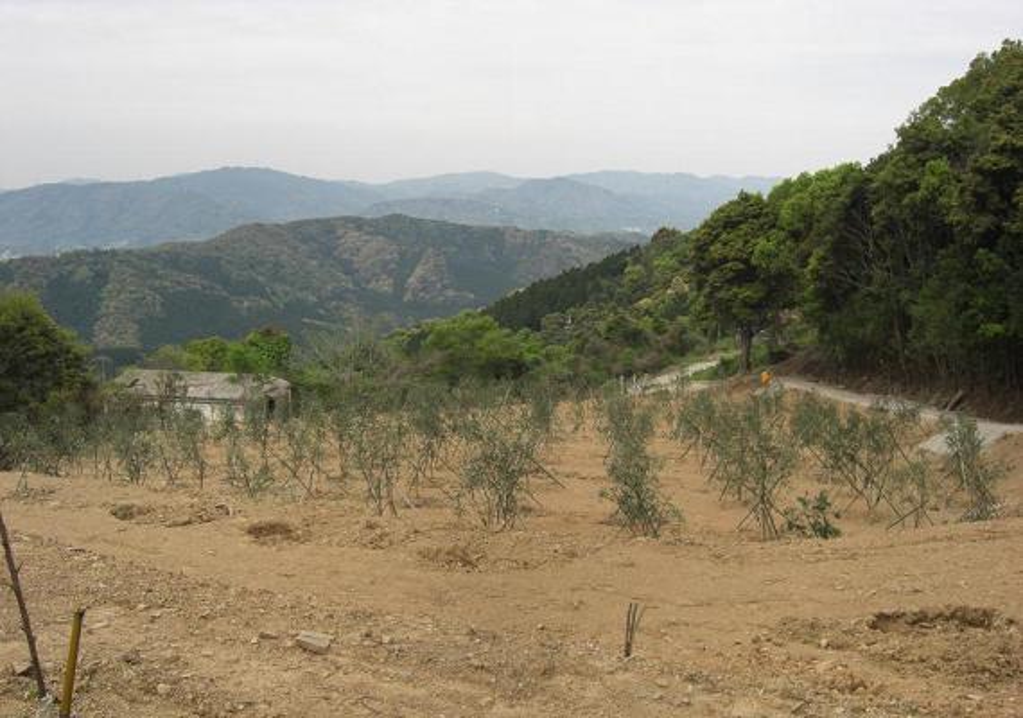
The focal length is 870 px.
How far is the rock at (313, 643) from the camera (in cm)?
596.1
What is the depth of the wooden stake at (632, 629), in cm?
592.6
